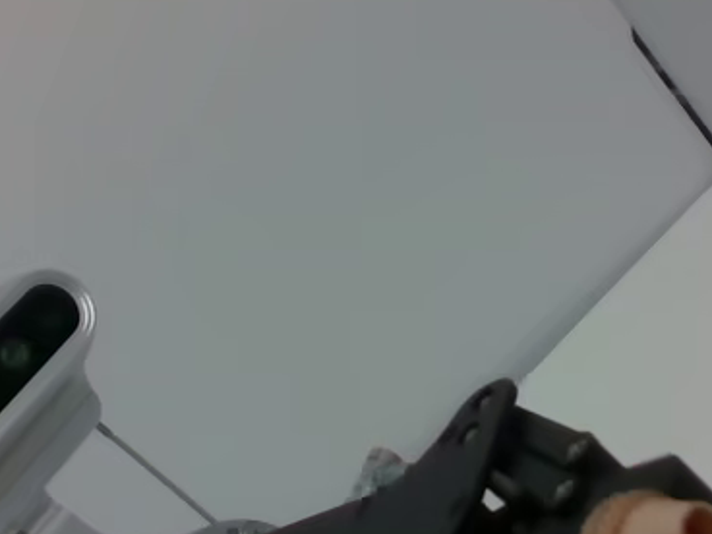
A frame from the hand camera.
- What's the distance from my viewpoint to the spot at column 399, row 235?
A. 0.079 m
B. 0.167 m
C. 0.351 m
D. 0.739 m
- D
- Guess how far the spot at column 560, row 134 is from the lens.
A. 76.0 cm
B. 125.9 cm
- A
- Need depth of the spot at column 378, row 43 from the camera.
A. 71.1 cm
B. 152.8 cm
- A
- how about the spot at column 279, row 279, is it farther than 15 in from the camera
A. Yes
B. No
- A
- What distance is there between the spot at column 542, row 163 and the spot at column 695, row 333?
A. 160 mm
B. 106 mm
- A
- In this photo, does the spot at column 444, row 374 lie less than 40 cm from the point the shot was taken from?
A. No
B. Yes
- A
